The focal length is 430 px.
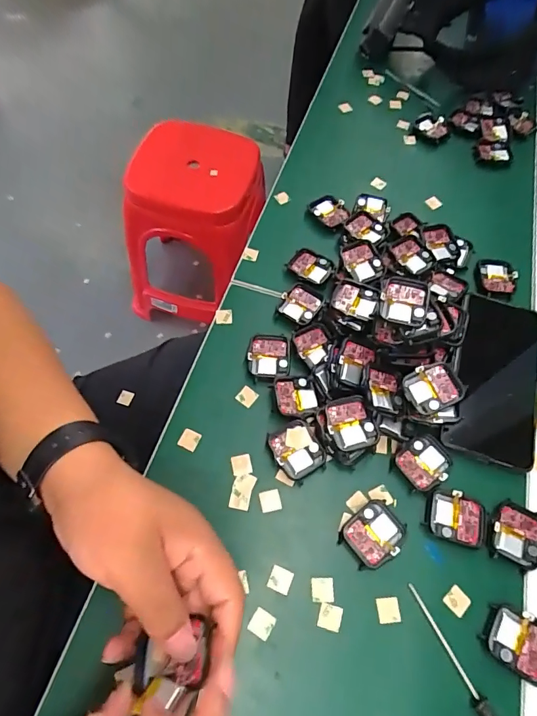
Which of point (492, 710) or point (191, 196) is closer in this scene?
point (492, 710)

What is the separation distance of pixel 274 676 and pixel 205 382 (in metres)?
0.222

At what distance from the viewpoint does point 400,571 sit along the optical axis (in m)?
0.318

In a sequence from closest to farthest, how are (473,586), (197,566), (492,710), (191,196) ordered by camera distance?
(197,566)
(492,710)
(473,586)
(191,196)

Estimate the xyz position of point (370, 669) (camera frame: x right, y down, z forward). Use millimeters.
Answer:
(68, 208, 291)

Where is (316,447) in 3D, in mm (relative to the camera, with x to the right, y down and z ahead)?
(39, 72, 353)

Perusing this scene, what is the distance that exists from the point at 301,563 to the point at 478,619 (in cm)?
12.9

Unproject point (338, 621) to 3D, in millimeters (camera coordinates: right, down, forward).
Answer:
(49, 184, 303)

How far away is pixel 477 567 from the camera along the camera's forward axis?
32.2cm

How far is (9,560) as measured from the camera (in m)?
0.299

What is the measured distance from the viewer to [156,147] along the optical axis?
3.811ft

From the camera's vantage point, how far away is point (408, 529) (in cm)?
33.1

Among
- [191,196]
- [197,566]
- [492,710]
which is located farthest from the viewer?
[191,196]

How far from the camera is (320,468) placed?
0.348m

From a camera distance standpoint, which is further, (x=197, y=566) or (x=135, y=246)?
(x=135, y=246)

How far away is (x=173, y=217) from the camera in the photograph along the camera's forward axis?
911 millimetres

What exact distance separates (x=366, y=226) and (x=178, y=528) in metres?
0.348

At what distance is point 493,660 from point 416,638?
2.01 inches

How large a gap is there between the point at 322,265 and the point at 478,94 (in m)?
0.383

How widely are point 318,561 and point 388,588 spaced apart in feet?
0.174

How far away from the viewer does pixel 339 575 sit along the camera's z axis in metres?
0.318

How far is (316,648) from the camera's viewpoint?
0.295 meters

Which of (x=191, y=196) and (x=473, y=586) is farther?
(x=191, y=196)
